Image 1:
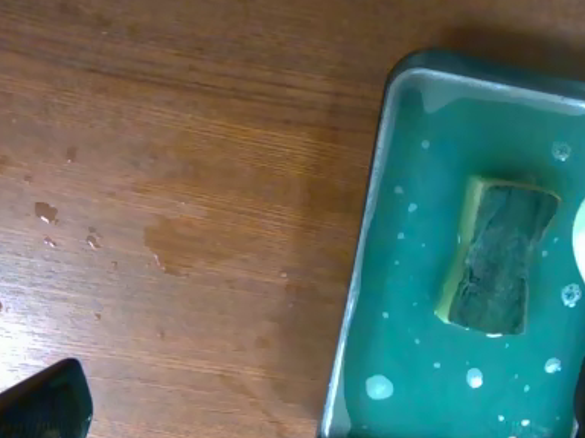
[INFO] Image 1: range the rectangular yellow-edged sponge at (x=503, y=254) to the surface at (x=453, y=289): 3.8 cm
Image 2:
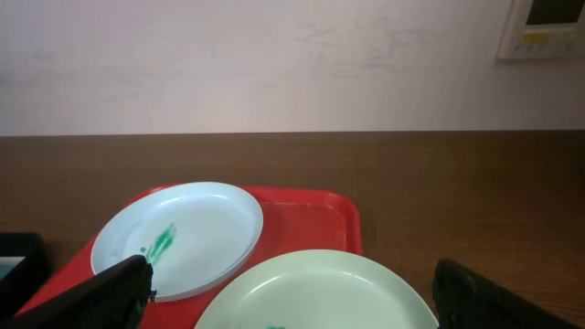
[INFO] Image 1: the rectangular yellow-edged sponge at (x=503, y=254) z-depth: 28.6 cm
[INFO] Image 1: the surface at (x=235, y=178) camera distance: 31.4 cm
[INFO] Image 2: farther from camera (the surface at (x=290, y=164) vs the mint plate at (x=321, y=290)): the surface at (x=290, y=164)
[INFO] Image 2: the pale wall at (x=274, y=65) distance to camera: 56.9 cm
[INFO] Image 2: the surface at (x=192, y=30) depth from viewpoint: 54.8 cm
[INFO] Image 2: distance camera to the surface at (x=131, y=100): 62.4 cm
